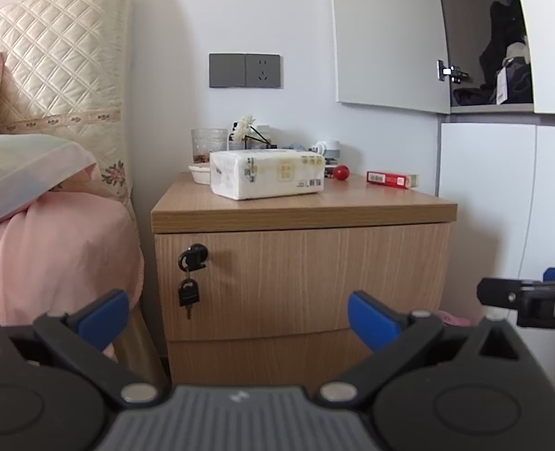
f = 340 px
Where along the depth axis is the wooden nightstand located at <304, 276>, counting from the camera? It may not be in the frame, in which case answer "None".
Roughly 0.408 m
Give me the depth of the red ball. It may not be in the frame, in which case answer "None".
Roughly 0.631 m
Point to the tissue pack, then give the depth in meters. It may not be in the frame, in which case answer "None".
<268, 180>, 0.421 m
